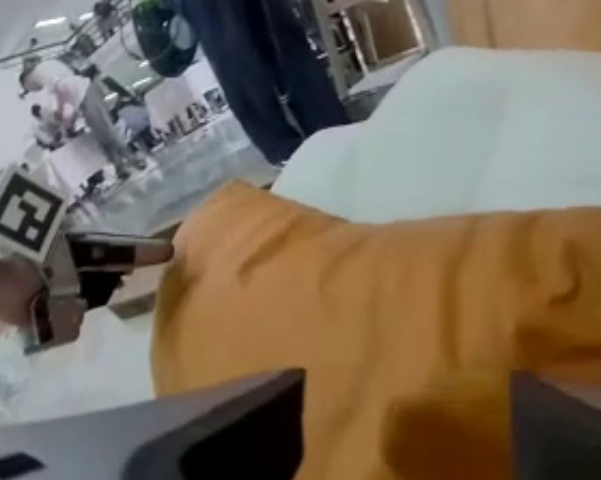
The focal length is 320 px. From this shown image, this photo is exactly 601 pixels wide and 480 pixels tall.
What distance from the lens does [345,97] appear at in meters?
1.520

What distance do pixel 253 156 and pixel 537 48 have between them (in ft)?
4.570

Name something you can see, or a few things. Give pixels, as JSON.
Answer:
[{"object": "pillow", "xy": [395, 298]}]

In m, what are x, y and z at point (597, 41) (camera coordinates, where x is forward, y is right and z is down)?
(0.327, 0.467, -0.333)

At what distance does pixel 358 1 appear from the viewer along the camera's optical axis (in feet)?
4.026

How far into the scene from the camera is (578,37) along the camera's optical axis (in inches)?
14.68

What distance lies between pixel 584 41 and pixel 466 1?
650 mm

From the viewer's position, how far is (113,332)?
159.8cm

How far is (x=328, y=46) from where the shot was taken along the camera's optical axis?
1384mm

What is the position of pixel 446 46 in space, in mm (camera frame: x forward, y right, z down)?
(1181, 604, -867)

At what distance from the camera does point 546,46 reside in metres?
0.490

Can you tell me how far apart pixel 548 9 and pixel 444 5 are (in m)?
0.813

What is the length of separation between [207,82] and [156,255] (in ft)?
14.185

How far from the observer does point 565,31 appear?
0.403 metres

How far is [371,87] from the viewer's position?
149.0 cm
